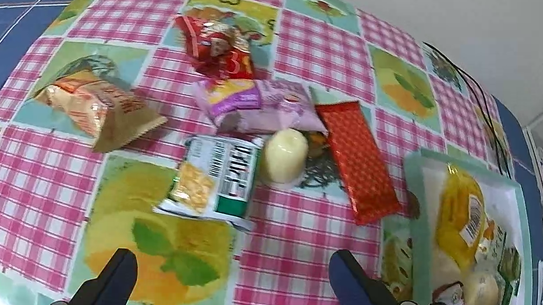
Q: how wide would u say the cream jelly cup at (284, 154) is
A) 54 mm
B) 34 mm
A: B)
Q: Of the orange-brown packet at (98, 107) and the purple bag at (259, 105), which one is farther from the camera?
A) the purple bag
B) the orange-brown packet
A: A)
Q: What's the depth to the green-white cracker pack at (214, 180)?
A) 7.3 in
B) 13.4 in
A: A)
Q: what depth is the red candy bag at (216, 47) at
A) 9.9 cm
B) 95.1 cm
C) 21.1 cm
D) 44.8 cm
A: C)
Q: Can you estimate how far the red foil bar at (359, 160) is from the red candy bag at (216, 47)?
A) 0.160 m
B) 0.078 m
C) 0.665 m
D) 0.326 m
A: A)
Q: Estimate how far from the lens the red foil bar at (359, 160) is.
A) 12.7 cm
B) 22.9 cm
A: B)
